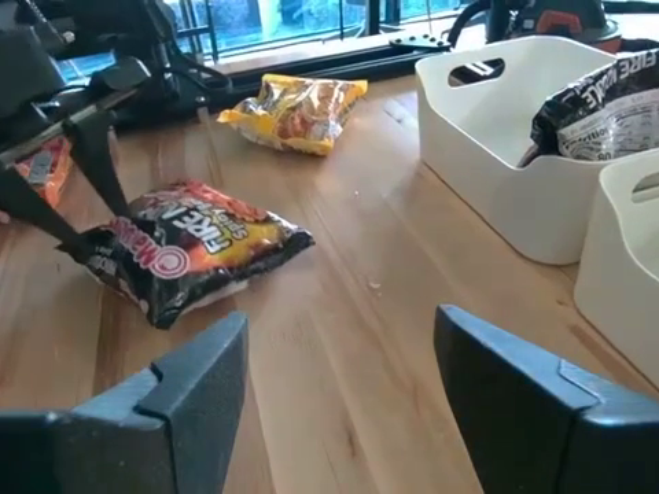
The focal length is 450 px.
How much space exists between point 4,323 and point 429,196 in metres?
0.322

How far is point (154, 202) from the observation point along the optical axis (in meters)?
0.297

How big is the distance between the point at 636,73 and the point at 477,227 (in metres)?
0.129

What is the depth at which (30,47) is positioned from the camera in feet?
0.740

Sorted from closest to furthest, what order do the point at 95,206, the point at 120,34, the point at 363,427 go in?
the point at 363,427 < the point at 95,206 < the point at 120,34

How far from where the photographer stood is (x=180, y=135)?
48.6 centimetres

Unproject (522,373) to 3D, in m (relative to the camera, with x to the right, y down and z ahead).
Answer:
(0.030, 0.020, 0.071)

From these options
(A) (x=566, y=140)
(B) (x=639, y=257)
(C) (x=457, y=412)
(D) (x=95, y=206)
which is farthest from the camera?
(D) (x=95, y=206)

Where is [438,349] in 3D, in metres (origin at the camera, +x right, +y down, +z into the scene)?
(0.025, 0.023, 0.103)

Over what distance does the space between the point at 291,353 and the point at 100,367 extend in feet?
0.371

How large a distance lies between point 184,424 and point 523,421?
5.2cm

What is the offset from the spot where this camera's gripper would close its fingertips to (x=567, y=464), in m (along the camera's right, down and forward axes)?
(0.028, 0.011, -0.048)

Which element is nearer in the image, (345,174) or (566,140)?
(566,140)

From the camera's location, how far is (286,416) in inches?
8.89

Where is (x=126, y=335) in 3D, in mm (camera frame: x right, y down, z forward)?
(-127, 55, 270)

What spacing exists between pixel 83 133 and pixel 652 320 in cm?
33.8

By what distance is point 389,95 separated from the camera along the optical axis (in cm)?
52.8

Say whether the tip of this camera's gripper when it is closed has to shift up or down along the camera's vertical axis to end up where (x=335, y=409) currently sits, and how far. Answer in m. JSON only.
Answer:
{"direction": "down", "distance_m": 0.065}

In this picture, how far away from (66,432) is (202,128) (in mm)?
500

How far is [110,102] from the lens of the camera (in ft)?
0.973

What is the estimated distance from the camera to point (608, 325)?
0.242 m

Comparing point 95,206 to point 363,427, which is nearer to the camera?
point 363,427

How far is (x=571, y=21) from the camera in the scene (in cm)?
193.4

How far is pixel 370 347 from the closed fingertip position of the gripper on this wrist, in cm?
15.3

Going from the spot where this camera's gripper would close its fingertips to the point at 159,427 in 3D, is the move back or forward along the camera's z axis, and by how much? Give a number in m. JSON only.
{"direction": "back", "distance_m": 0.055}

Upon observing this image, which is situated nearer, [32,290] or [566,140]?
[566,140]

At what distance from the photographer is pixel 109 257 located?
0.918 ft
